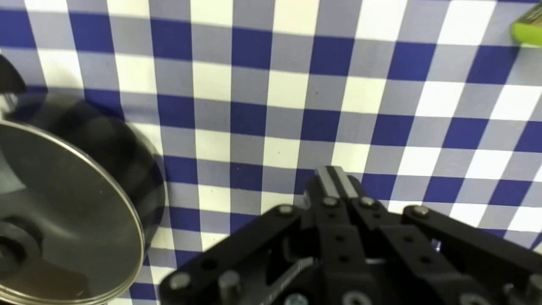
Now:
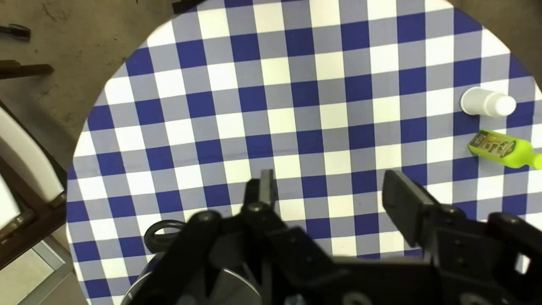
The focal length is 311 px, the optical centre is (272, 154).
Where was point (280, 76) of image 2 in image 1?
out of view
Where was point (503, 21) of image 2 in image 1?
out of view
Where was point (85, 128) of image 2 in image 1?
out of view
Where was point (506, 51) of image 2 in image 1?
out of view
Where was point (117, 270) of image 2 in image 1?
out of view
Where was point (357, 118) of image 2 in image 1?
out of view
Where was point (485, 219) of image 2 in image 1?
[491, 151]
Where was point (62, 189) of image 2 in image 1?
out of view
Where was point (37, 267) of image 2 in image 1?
out of view
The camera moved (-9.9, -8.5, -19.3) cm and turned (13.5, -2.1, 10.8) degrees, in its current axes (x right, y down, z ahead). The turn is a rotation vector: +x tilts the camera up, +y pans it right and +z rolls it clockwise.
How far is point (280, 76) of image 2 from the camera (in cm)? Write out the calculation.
In image 1: out of view, so can't triangulate
Depth ~ 50.5 cm
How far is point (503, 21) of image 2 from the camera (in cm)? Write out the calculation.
In image 1: out of view, so can't triangulate
Depth ~ 118.1 cm
